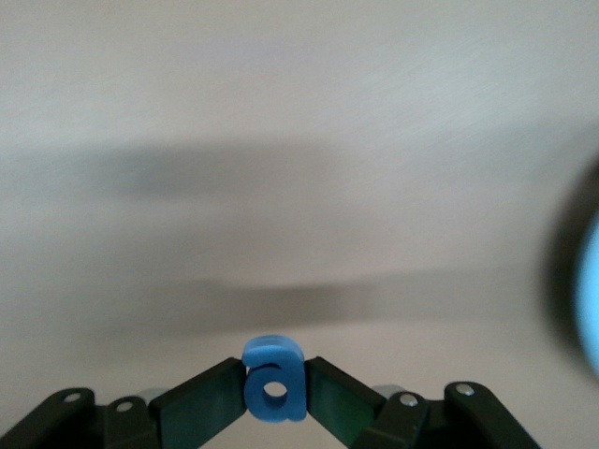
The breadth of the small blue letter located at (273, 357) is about 2.1 cm.
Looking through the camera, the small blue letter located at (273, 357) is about 13.2 cm away.
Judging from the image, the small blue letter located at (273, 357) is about 3.2 cm long.
